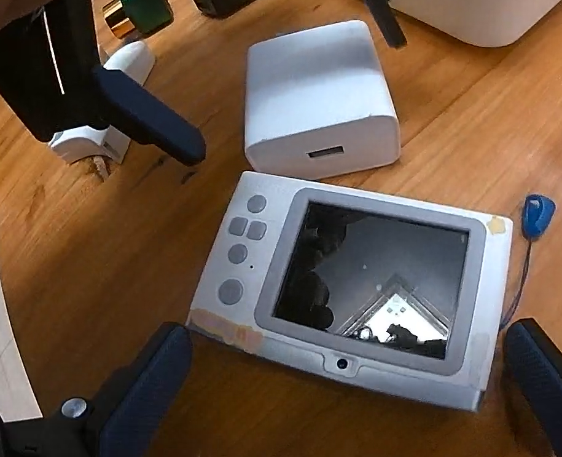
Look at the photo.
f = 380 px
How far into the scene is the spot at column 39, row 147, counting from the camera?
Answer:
~22.1 centimeters
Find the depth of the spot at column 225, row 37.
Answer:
~20.0 centimeters
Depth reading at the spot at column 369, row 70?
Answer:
~11.9 centimeters
